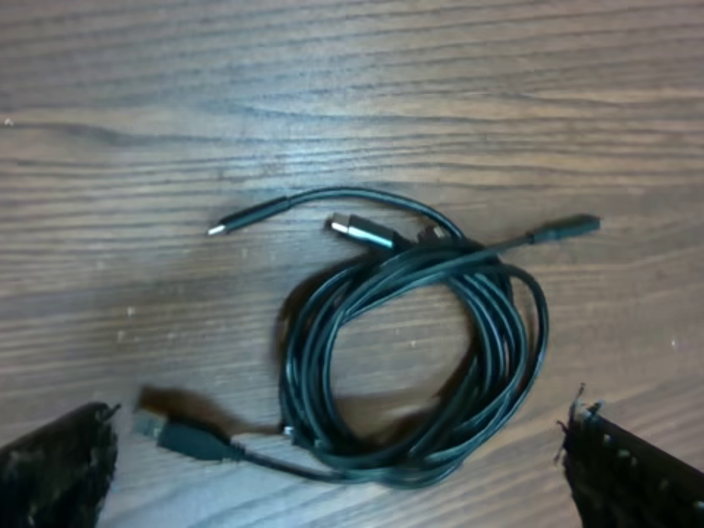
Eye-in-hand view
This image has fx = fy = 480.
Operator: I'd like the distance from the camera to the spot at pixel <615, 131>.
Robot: 9.9 in.
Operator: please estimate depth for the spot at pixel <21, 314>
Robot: 7.5 in.
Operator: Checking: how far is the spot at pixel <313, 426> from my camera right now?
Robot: 8.1 in.
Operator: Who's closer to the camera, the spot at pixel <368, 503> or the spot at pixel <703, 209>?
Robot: The spot at pixel <368, 503>.
